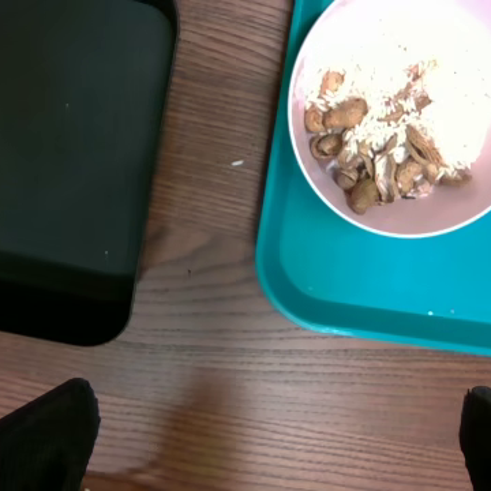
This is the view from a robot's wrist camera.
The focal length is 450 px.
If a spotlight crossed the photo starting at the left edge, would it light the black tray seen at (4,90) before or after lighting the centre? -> Before
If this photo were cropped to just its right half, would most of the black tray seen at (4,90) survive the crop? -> No
